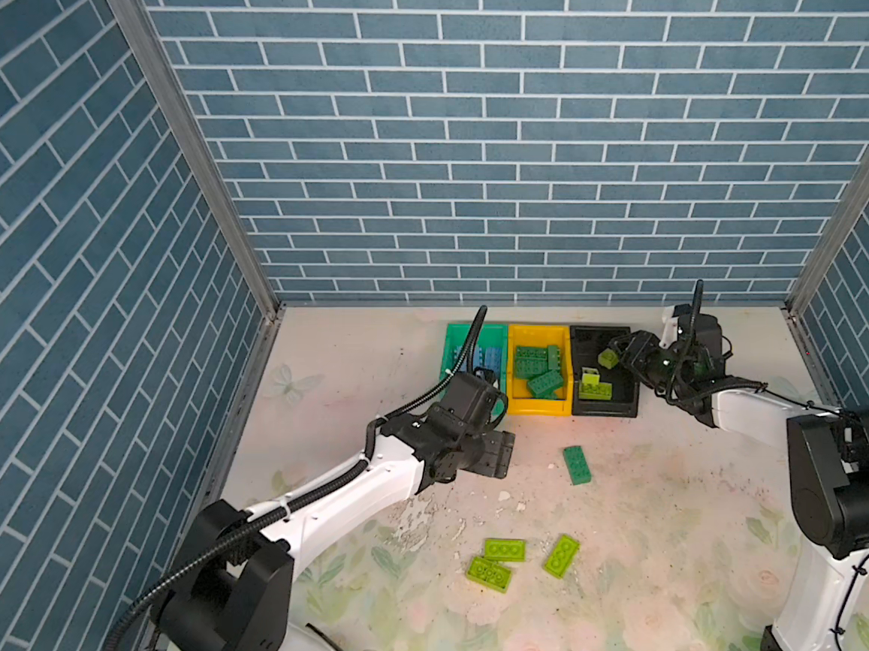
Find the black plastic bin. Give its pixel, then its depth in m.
(591, 342), 1.156 m
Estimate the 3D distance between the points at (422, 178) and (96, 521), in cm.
73.5
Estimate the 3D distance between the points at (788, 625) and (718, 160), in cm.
76.0
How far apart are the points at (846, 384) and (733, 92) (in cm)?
61.5
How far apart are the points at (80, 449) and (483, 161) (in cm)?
75.0
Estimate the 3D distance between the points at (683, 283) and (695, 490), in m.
0.487
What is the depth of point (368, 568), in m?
0.868
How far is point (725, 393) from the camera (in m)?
0.719
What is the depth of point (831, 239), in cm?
111.6
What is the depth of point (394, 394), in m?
1.080
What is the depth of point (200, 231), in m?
1.009
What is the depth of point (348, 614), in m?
0.826
